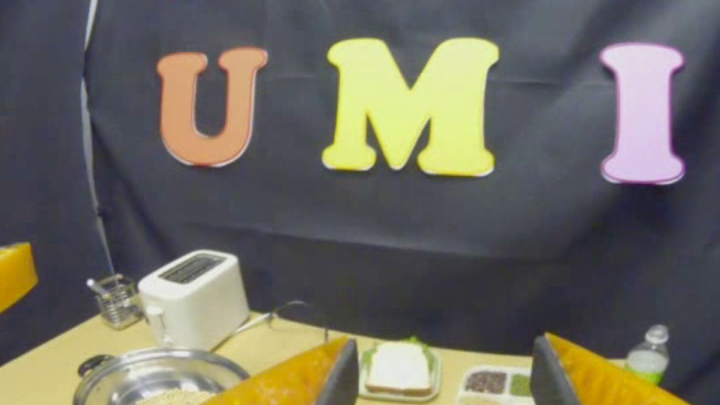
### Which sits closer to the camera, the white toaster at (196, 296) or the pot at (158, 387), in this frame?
the pot

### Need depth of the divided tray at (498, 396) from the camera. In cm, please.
59.6 centimetres

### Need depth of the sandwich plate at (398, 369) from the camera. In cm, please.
66.3 centimetres

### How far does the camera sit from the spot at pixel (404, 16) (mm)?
806 millimetres

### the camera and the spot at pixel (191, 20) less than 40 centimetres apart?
no

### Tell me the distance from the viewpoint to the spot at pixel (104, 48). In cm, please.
91.3 centimetres

